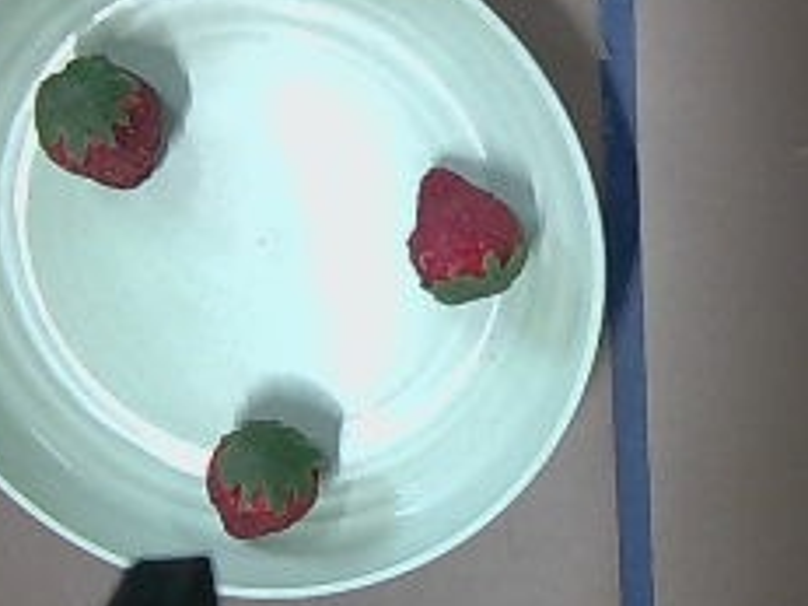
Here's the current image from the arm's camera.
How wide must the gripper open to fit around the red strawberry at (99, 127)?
approx. 0.034 metres

